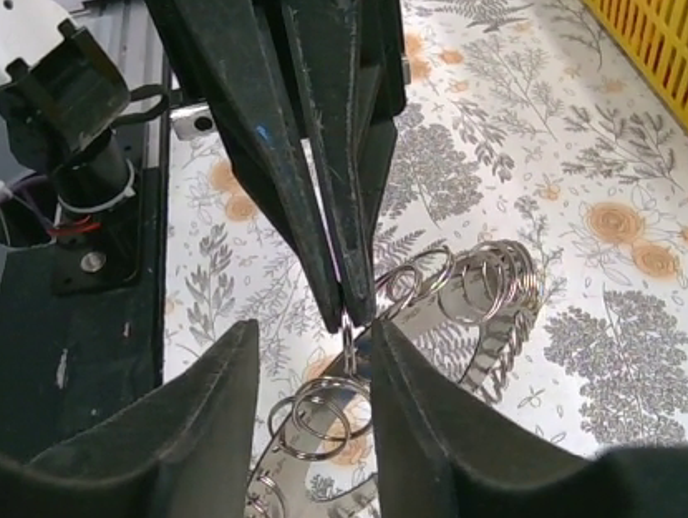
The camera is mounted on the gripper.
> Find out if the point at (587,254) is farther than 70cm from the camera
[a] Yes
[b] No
[b]
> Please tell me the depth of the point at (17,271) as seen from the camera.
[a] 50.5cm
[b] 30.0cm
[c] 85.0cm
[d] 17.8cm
[a]
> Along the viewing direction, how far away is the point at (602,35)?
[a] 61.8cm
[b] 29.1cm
[a]
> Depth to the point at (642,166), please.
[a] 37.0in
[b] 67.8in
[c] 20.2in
[c]
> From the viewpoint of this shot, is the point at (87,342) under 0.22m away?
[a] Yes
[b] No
[b]
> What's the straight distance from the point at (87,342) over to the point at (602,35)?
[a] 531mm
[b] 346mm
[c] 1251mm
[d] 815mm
[a]
